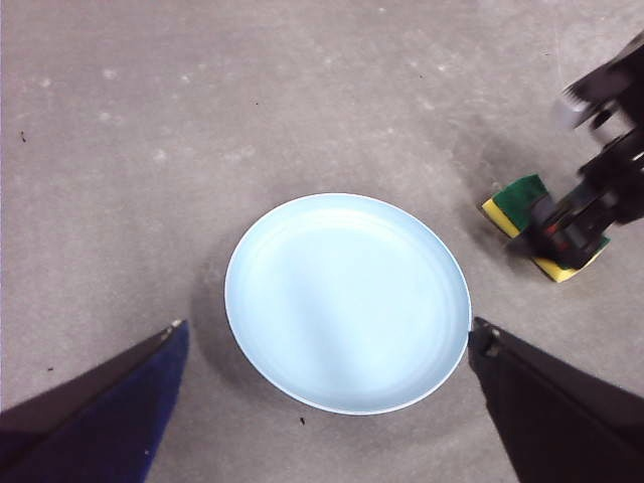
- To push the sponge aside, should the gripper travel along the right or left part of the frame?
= right
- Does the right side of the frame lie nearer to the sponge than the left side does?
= yes
